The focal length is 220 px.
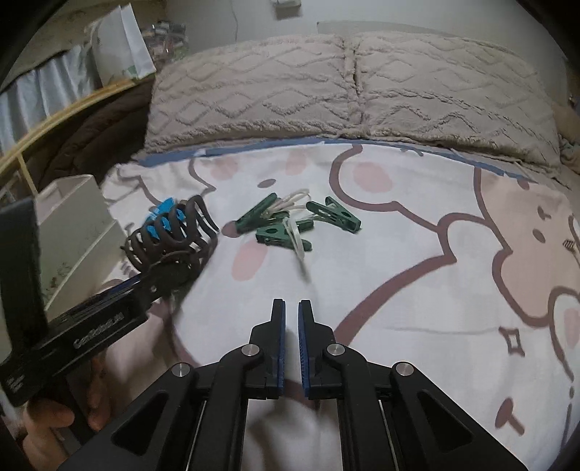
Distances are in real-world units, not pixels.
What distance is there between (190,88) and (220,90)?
0.112 metres

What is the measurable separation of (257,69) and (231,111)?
0.141 m

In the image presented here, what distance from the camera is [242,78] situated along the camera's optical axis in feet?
1.466

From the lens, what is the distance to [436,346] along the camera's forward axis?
0.351ft

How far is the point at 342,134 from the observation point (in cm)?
42.8

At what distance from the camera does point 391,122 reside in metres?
0.406

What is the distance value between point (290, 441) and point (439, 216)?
22.3cm

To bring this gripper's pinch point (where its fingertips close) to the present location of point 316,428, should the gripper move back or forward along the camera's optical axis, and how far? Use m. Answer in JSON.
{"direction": "back", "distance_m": 0.041}

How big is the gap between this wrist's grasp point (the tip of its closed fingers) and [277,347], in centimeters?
4.9

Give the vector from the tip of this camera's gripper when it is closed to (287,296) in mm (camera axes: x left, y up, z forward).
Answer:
(4, 4, 24)

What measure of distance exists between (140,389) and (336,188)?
259 mm

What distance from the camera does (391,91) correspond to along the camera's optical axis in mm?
391

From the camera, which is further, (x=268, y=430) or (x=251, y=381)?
(x=268, y=430)

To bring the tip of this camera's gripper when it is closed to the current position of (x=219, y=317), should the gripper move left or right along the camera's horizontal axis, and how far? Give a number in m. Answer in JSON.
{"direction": "left", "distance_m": 0.053}

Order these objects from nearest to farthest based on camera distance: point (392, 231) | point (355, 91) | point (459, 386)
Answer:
point (459, 386)
point (392, 231)
point (355, 91)

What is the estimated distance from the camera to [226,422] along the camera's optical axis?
0.042 metres

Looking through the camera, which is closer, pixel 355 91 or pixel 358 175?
pixel 358 175

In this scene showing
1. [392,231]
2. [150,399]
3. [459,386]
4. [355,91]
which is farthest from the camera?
[355,91]

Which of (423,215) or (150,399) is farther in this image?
(423,215)

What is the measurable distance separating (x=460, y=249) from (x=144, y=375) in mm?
274

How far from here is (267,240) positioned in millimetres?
194

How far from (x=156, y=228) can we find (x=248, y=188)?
141mm

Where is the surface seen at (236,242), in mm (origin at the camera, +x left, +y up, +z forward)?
(51, 7, 204)

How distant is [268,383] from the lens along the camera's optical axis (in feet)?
0.206

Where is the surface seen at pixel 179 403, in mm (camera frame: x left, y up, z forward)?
(32, -43, 46)

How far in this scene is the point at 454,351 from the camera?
0.101 meters

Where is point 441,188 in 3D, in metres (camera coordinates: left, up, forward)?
(-0.167, 0.068, 0.204)
